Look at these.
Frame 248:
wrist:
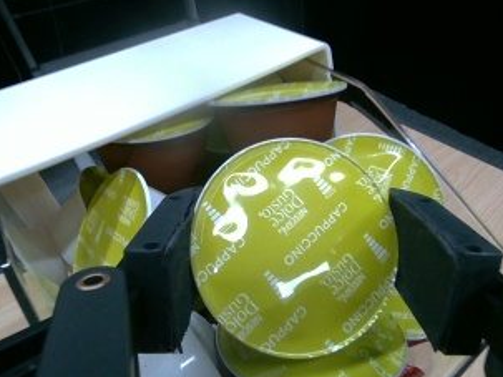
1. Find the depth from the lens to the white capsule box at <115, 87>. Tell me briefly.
Close to 13.4 centimetres.
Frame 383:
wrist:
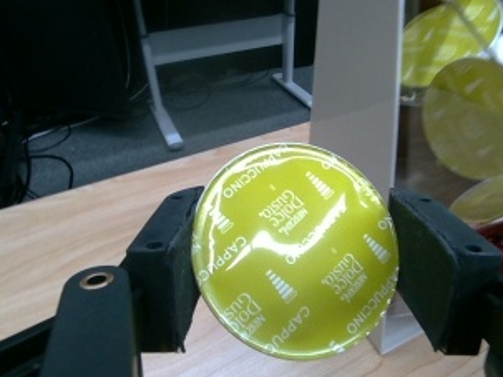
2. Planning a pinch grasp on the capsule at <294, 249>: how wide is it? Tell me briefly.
I'd put it at 4.6 centimetres.
